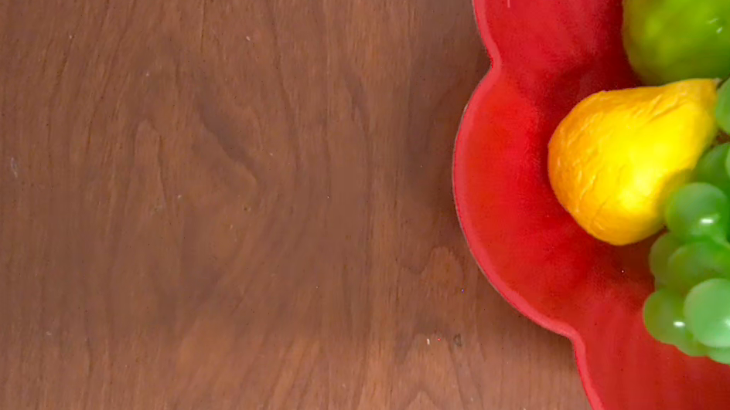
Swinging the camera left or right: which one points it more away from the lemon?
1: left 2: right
1
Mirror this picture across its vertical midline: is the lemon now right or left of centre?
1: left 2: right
1
